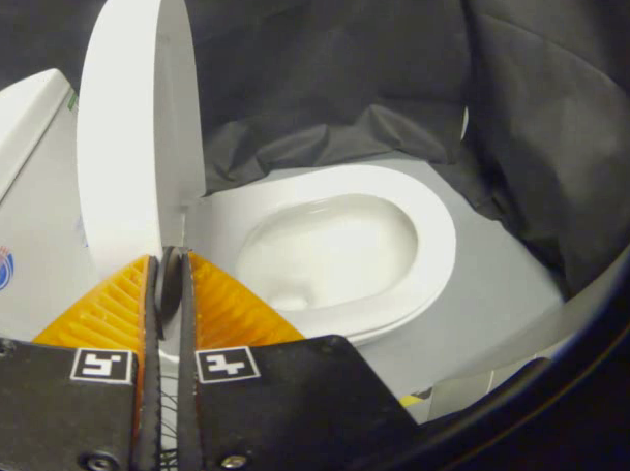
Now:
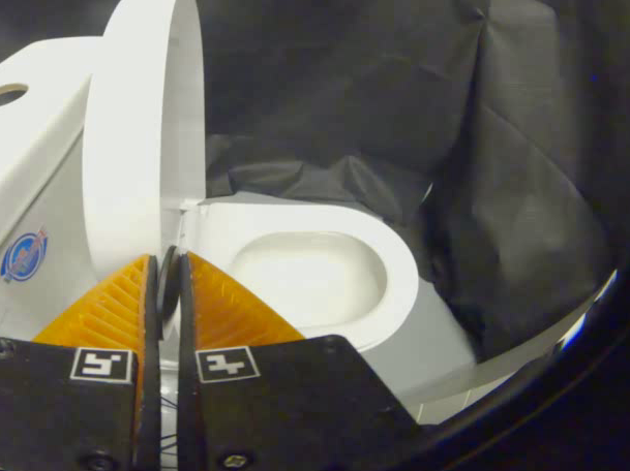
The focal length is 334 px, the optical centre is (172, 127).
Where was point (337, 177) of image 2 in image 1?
[366, 130]
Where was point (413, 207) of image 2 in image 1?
[455, 141]
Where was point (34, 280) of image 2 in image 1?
[8, 290]
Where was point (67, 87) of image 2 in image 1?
[11, 123]
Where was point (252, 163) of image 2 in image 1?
[276, 140]
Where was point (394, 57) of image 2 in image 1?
out of view
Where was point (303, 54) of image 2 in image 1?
[282, 19]
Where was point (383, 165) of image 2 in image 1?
[411, 107]
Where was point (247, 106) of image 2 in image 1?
[251, 86]
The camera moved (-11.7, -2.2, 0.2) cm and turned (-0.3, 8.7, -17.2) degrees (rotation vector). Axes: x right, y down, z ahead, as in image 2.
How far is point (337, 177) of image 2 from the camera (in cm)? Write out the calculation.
Same point in image 1: (366, 130)
Lens distortion: too large to triangulate
Depth by eye ≈ 116.3 cm
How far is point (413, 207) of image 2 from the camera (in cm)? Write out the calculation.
Same point in image 1: (455, 141)
Lens distortion: too large to triangulate
Depth by eye ≈ 99.0 cm
